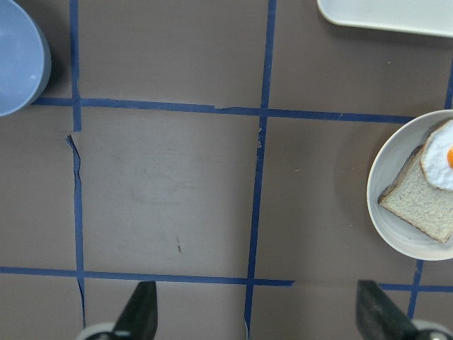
(1) How far is the plate seen at (403,236) in front of your fingers, counting only the gripper's forward direction? No need to be exact.
Solution: 290 mm
(2) How close are the fingertips to the bread, distance-wise? No need to be exact.
Solution: 367 mm
(3) Measure the sideways offset of the plate seen at (403,236) from the jaws. No need to be exact.
Solution: 228 mm to the right
